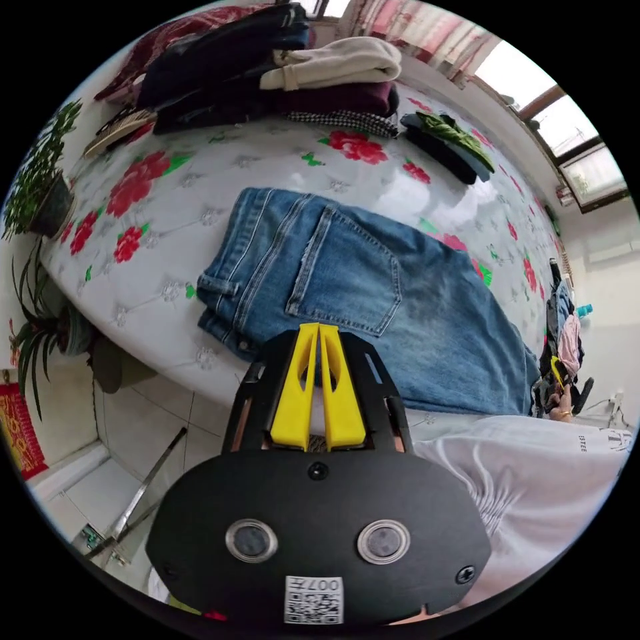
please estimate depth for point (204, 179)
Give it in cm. 23.6 centimetres
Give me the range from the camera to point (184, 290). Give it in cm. 22.1 centimetres
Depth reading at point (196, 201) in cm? 23.3 centimetres
